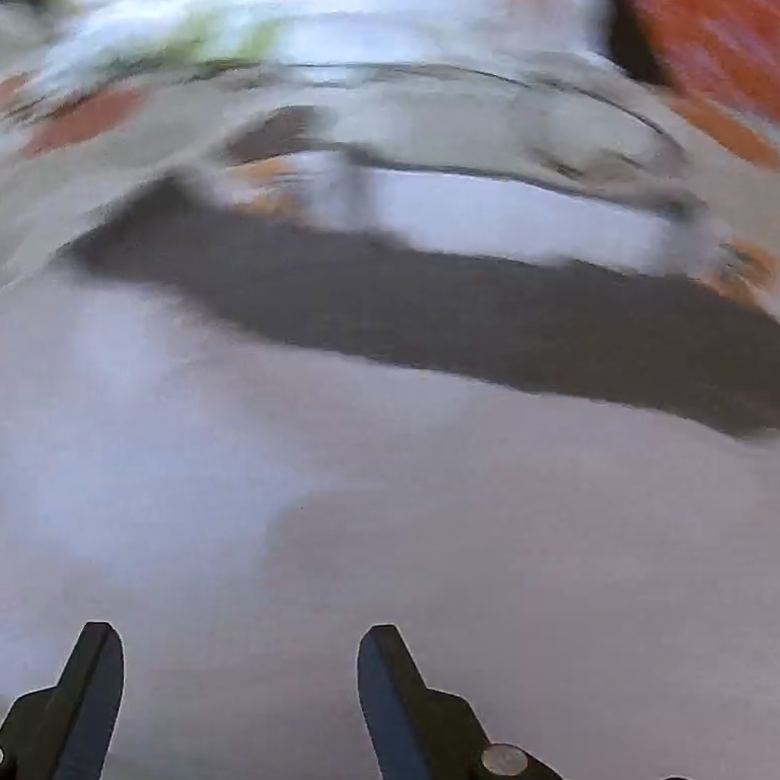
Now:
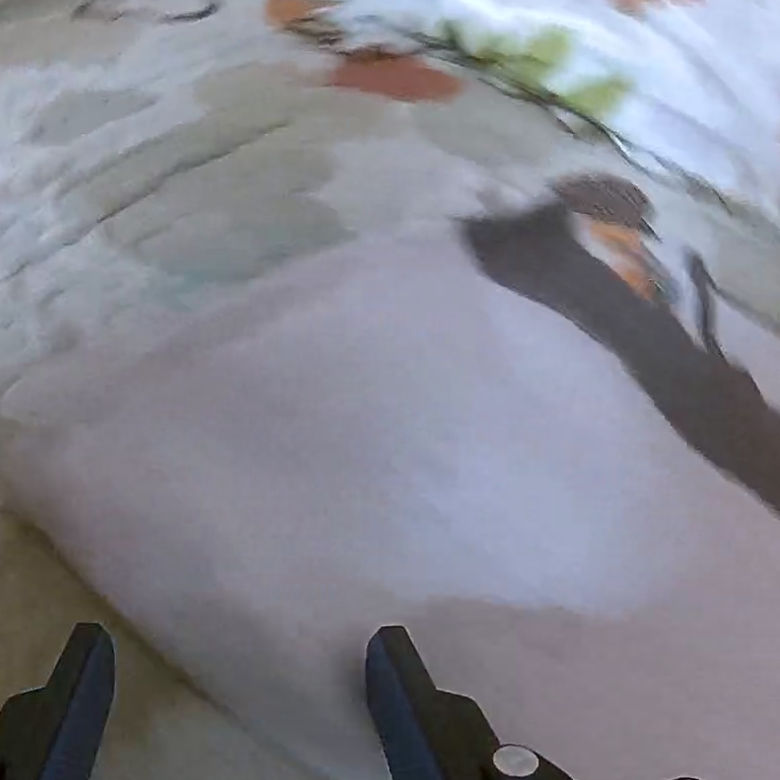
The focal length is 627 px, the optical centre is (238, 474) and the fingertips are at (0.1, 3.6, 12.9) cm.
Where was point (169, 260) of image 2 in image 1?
out of view
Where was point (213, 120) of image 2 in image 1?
out of view
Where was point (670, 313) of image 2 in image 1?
[305, 220]
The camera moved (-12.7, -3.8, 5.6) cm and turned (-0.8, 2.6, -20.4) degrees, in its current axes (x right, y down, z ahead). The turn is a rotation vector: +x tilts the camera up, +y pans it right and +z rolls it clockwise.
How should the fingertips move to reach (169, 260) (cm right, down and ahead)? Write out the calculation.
In image 1: out of view, so can't triangulate
Depth ≈ 21.8 cm
Right of the camera ≈ -2.5 cm
Down from the camera ≈ -7.8 cm
From the fingertips = (right, down, depth) − fingertips = (-2.5, -7.8, 21.8) − (0.1, 3.6, 12.9) = (-2.6, -11.4, 8.9) cm
Would the fingertips close on that exact spot? no
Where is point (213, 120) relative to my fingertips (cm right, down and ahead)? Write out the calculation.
In image 1: out of view, so can't triangulate
Depth ≈ 27.9 cm
Right of the camera ≈ -1.3 cm
Down from the camera ≈ -17.8 cm
From the fingertips = (right, down, depth) − fingertips = (-1.3, -17.8, 27.9) − (0.1, 3.6, 12.9) = (-1.4, -21.4, 15.0) cm
Would the fingertips close on that exact spot? no
